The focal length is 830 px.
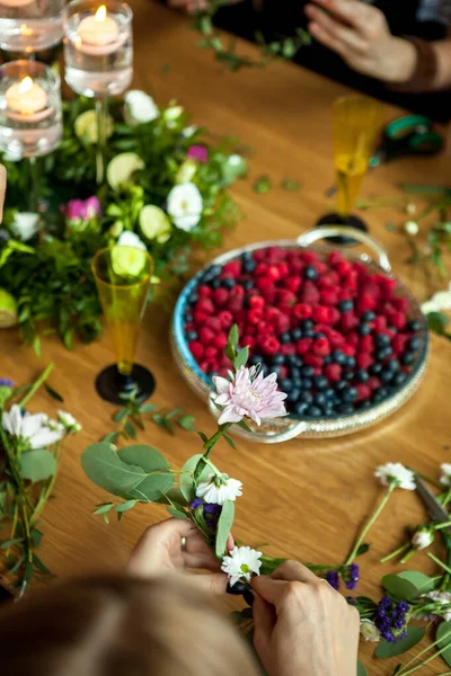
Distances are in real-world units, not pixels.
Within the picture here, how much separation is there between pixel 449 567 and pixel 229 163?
0.86 meters

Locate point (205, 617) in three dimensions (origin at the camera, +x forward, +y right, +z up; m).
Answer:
(0.59, -0.01, -0.20)

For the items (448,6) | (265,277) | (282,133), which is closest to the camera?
(265,277)

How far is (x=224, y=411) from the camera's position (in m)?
0.80

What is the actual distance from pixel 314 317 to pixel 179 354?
224 millimetres

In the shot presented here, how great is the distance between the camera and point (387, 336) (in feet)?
4.16

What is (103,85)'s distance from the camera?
1321mm

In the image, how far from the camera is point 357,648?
949mm

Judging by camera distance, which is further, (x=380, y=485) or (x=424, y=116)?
(x=424, y=116)

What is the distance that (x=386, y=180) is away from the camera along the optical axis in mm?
1629

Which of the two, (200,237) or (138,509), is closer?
(138,509)

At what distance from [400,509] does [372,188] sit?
72 centimetres

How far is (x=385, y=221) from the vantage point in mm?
1552

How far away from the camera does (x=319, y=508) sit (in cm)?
111

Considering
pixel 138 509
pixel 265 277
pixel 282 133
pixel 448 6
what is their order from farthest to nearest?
1. pixel 448 6
2. pixel 282 133
3. pixel 265 277
4. pixel 138 509

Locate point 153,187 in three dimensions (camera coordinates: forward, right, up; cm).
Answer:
(146, -13, 27)

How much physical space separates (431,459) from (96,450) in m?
0.54

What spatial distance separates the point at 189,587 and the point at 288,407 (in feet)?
1.86

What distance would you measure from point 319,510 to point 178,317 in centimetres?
37

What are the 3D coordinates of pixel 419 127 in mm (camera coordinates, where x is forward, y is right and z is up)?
(1715, 404, 437)

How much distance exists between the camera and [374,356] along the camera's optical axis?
126cm

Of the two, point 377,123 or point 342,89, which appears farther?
point 342,89

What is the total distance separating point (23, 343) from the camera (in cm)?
130
